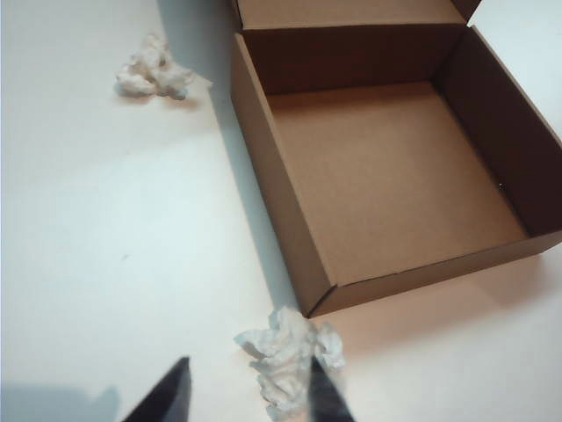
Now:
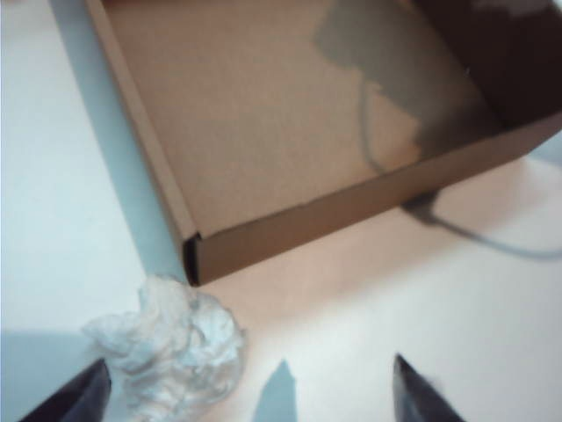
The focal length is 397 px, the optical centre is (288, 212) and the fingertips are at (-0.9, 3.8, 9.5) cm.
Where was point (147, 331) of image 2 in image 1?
[283, 343]
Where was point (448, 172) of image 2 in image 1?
[486, 260]
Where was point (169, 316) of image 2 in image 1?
[296, 334]
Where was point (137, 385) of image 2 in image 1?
[274, 377]
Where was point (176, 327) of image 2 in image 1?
[302, 342]
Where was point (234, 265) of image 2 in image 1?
[336, 307]
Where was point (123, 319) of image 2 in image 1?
[265, 333]
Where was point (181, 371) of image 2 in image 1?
[304, 371]
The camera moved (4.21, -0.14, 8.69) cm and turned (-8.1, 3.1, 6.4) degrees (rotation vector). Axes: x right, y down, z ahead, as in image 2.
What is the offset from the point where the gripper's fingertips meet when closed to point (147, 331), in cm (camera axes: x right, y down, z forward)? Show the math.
Match in image 1: (283, 343)
Lens distortion: small
Corrected for the turn = (283, 343) rotated by (8.1, -3.1, -6.4) degrees = (273, 284)
Disparity in x = 273 - 147 = 126 px
Pixels from centre = 273 - 288 = -15 px
Depth = (focal length × move right - pixels from centre × move ahead) / disparity = (397 × 4.21 - (-15) × 8.69) / 126 = (1671.37 - (-130.35)) / 126 = 1801.72 / 126 = 14.3 cm
Right of the camera = (x - centre x) × depth / focal length = (147 - 288) × 14.3 / 397 = -5.1 cm
Down from the camera = (y - centre y) × depth / focal length = (331 - 212) × 14.3 / 397 = 4.3 cm
From the fingertips = (right, down, depth) - fingertips = (-5.1, 4.3, 14.3) - (-0.9, 3.8, 9.5) = (-4.2, 0.5, 4.8) cm
Is that point where the fingertips would close? no
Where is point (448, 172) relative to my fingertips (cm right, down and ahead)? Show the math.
Match in image 1: (486, 260)
Lens distortion: small, but the parallax is too slight for a reliable depth
Depth by eye ≈ 18.2 cm
Right of the camera = (x - centre x) × depth / focal length = (448 - 288) × 18.2 / 397 = 7.3 cm
Down from the camera = (y - centre y) × depth / focal length = (172 - 212) × 18.2 / 397 = -1.8 cm
From the fingertips = (right, down, depth) - fingertips = (7.3, -1.8, 18.2) - (-0.9, 3.8, 9.5) = (8.2, -5.6, 8.7) cm
Is that point where the fingertips would close? no
